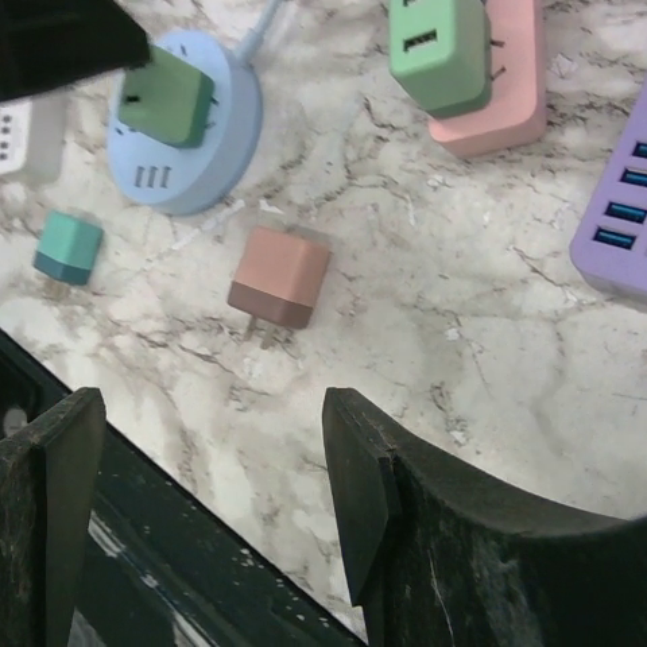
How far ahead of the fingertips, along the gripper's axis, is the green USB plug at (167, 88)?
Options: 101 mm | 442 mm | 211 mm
211 mm
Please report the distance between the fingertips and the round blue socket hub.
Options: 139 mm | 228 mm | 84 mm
228 mm
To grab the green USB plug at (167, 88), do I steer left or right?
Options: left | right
left
